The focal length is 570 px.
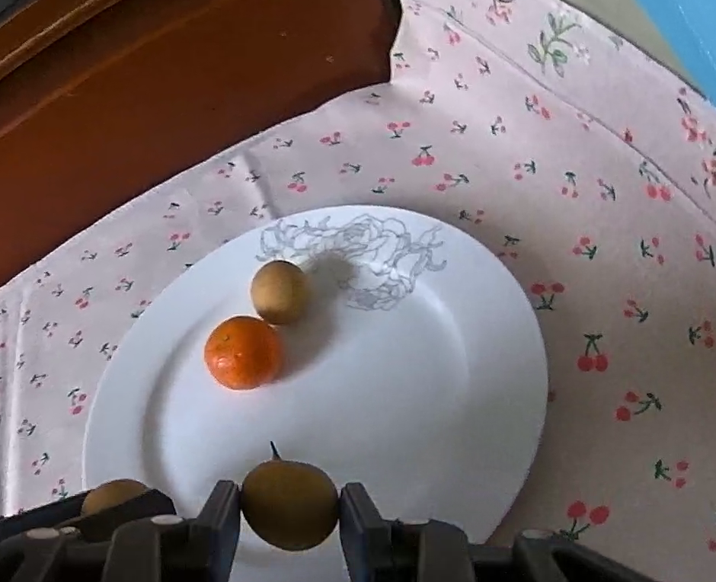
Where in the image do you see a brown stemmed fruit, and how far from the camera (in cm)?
[289,507], 12.6 cm

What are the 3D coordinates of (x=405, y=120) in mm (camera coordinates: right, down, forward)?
(31, -105, 339)

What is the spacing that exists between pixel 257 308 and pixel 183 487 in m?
0.084

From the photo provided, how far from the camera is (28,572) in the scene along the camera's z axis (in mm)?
64

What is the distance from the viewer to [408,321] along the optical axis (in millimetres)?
238

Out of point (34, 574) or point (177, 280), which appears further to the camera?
point (177, 280)

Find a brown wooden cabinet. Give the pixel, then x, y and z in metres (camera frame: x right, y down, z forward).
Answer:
[112,79], at (-0.148, -0.137, 0.314)

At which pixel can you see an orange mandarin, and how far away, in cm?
(243, 353), 22.6 cm

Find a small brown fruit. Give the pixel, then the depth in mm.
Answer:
(279, 290), 243 mm

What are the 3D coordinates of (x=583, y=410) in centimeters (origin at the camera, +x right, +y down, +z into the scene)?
(8.3, 4.1, 19.2)

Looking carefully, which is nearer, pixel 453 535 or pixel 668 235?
pixel 453 535

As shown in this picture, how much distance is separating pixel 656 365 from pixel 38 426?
0.303 metres

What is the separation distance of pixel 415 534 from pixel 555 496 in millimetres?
101

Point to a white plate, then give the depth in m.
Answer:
(447, 384), 0.213 m

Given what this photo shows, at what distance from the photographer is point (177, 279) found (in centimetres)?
28.7

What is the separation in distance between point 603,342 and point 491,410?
56mm

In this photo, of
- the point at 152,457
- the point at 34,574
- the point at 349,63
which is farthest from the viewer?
the point at 349,63

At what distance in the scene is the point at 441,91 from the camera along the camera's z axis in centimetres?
33.4

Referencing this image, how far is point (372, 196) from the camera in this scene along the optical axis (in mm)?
305

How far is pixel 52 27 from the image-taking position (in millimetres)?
266

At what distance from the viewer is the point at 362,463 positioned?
0.201m

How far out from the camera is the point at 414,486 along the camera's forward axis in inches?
7.41
